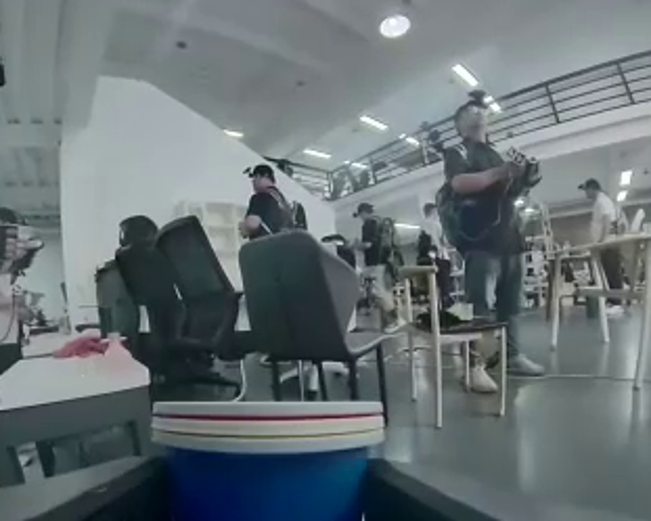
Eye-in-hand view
- What depth would a depth sensor at the camera report for the surface at (229, 59), in feet? Just the number.
= 19.6
- I need the actual distance from the surface at (206, 300) to the surface at (47, 180), not the on-screen one. Measure in feet. Just the number.
= 13.2
- Order the surface at (47, 180) and the surface at (214, 381) by distance to the camera: which is closest?
= surface at (214, 381)
- Looking at this photo, would you say the surface at (109, 120) is nearer to the camera than the surface at (526, 124)?
= Yes.
